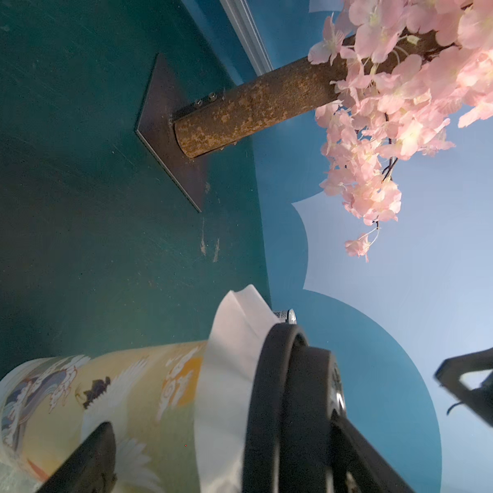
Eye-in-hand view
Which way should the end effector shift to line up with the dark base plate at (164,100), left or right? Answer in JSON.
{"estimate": "left"}
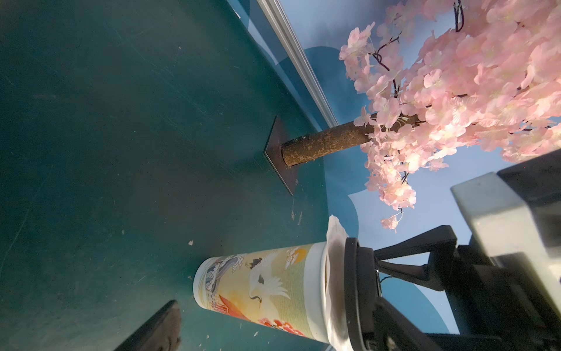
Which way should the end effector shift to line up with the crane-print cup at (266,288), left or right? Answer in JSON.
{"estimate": "left"}
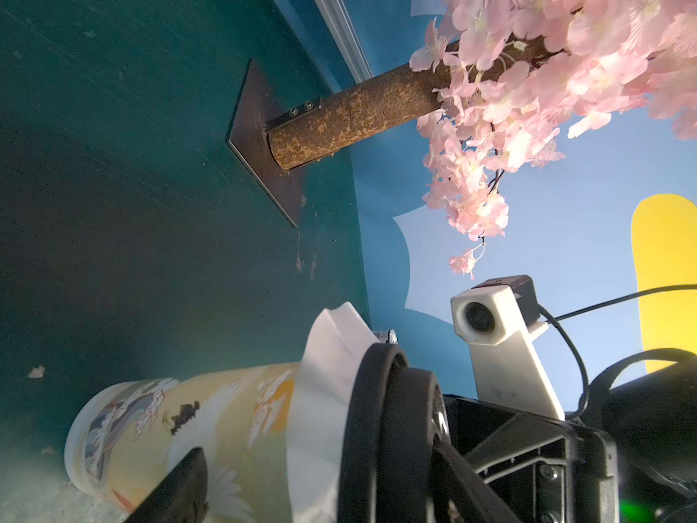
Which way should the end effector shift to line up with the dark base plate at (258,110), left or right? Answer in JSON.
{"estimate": "left"}
